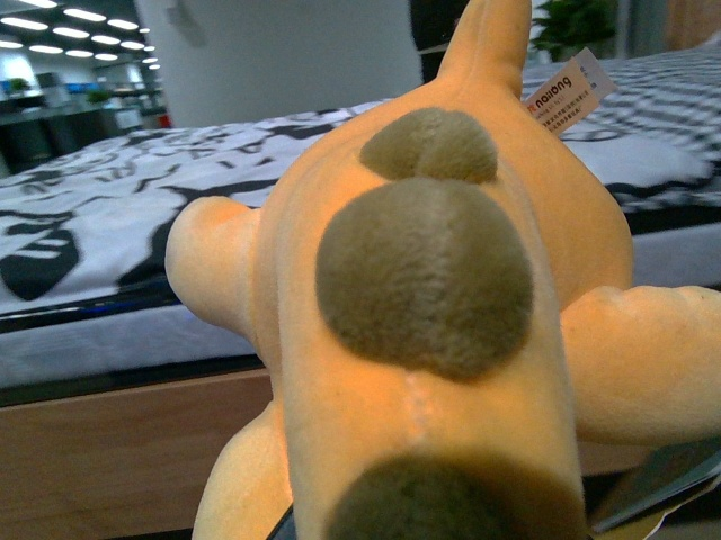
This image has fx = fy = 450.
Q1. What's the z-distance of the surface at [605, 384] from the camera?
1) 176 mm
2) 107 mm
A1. 2

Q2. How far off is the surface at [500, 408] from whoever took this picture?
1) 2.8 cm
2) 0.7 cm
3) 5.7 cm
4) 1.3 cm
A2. 3

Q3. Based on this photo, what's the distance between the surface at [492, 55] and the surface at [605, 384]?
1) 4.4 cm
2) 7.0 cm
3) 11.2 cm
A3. 3

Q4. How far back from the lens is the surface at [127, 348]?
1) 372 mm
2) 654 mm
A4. 1

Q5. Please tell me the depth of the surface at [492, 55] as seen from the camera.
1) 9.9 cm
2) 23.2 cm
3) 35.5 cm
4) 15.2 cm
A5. 4

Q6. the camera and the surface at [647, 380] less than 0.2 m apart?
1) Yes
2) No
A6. 1

